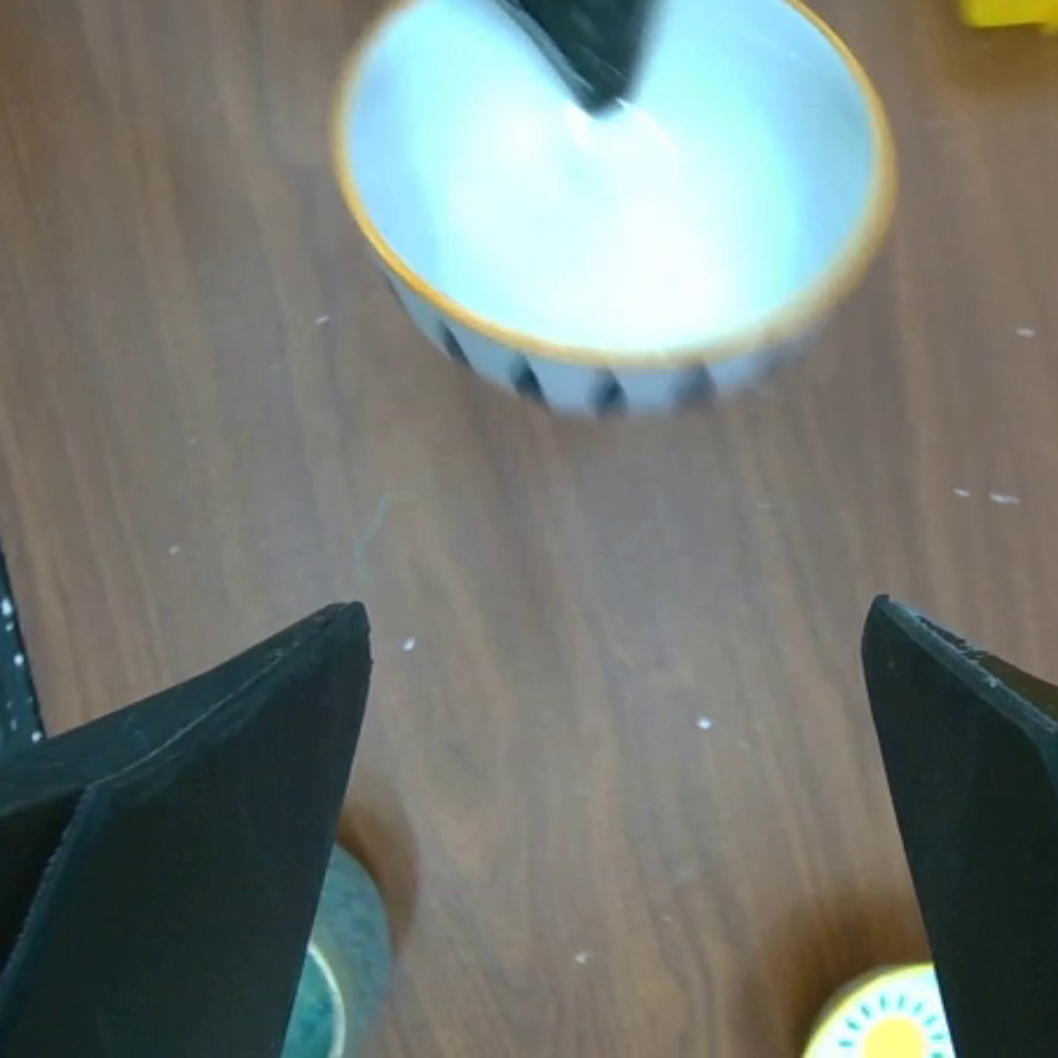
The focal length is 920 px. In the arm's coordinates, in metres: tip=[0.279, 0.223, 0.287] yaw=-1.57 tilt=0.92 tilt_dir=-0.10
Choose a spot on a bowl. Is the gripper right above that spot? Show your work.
Bowl: at (628, 260)
Spot straight below the gripper: (546, 575)
Offset right in the image ~ 0.011 m
Offset up in the image ~ 0.081 m
Image right, in the arm's axes = (cos(yaw), sin(yaw)) = (cos(-1.57), sin(-1.57)) = (0.001, -1.000)
Image up, in the arm's axes = (-sin(yaw), cos(yaw)) = (1.000, 0.001)
Move = offset right * image right + offset up * image up = 0.011 * (0.001, -1.000) + 0.081 * (1.000, 0.001) = (0.081, -0.011) m
Target = tip + move = (0.279, 0.223) + (0.081, -0.011) = (0.360, 0.212) m
Length of the move = sqrt(0.081**2 + (-0.011)**2) = 0.082 m
Lined up (within 0.02 m)? 0.082 >= 0.02, so no
